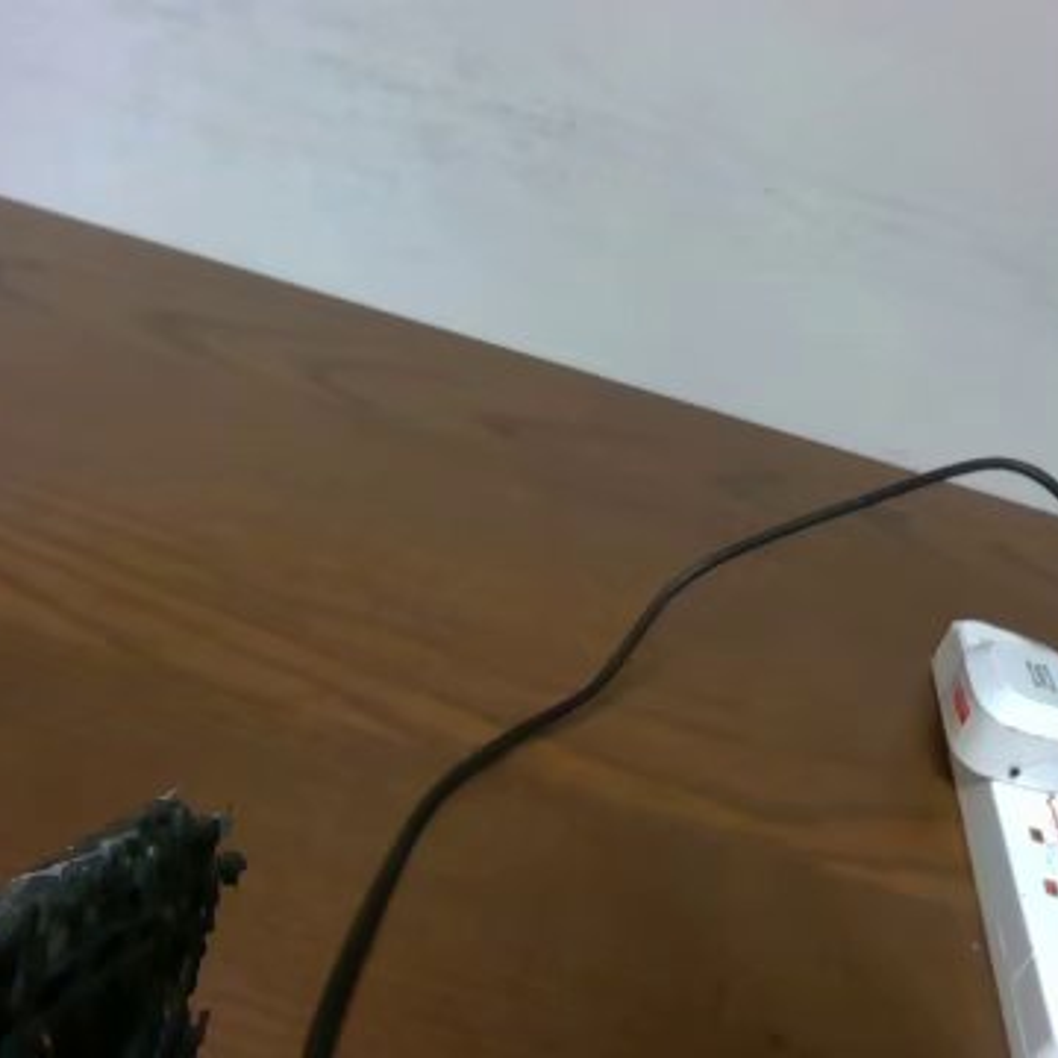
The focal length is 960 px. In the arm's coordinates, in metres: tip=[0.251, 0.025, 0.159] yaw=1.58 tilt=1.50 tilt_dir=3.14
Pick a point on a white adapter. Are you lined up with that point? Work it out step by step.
White adapter: at (1053, 739)
Where the gripper would land if lowered vertically: below the image
Error right in the image ~ 0.166 m
Error up in the image ~ 0.187 m
Image right, in the arm's axes = (cos(yaw), sin(yaw)) = (cos(1.58), sin(1.58)) = (-0.009, 1.000)
Image up, in the arm's axes = (-sin(yaw), cos(yaw)) = (-1.000, -0.009)
Move = error right * image right + error up * image up = 0.166 * (-0.009, 1.000) + 0.187 * (-1.000, -0.009) = (-0.188, 0.164) m
New position = tip + move = (0.251, 0.025) + (-0.188, 0.164) = (0.063, 0.189) m
Distance to move = sqrt((-0.188)**2 + 0.164**2) = 0.249 m
Lined up (within 0.02 m)? 0.249 >= 0.02, so no
